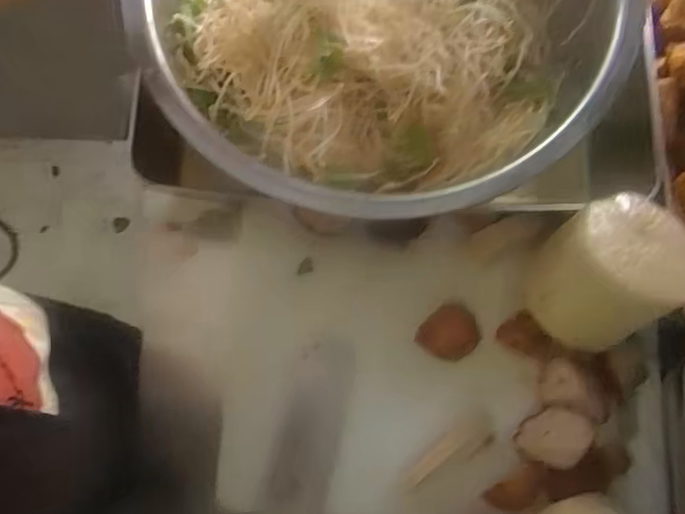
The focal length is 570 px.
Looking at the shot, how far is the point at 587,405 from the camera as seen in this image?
16.68 inches

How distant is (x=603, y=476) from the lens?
0.43 meters

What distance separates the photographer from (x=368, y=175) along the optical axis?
1.398 ft

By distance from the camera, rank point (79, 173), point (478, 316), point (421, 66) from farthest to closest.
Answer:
point (79, 173), point (478, 316), point (421, 66)

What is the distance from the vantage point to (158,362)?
617 millimetres

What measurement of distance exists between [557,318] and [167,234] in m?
0.33

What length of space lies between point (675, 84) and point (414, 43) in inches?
8.89

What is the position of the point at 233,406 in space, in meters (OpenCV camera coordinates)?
(-0.093, 0.127, 0.477)

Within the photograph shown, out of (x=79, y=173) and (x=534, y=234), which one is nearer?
(x=534, y=234)

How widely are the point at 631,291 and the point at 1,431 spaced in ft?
1.16

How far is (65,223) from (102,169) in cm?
15.6

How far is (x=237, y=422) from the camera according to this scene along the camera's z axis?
462mm

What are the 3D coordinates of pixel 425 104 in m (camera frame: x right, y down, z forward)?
(0.061, -0.113, 0.424)

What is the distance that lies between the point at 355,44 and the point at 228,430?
31.6 centimetres

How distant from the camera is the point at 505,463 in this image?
1.405 ft

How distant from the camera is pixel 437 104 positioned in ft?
1.38

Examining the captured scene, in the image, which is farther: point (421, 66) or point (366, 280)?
point (366, 280)

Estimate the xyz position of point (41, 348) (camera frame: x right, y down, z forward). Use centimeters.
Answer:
(-12.0, 3.7, 22.3)

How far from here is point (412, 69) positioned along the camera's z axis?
41.9cm

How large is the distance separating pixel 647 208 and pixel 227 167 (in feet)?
0.96

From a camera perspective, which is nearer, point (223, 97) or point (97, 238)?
point (223, 97)

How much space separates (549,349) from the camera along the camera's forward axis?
439mm

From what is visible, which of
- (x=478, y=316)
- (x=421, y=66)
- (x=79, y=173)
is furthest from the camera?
(x=79, y=173)
